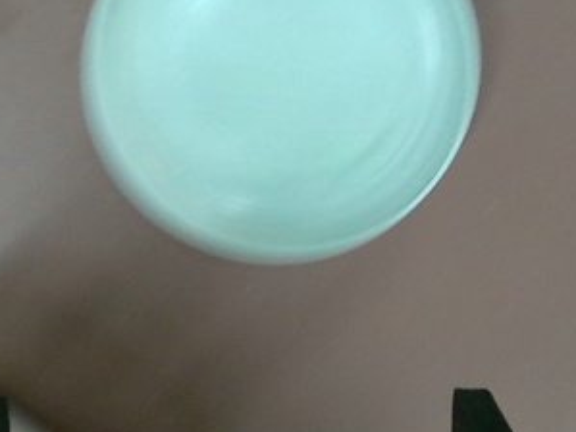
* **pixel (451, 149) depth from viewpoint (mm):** 398
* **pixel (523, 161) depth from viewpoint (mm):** 423
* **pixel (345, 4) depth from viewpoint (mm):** 381
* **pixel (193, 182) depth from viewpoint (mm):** 409
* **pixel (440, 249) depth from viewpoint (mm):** 442
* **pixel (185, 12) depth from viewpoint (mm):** 379
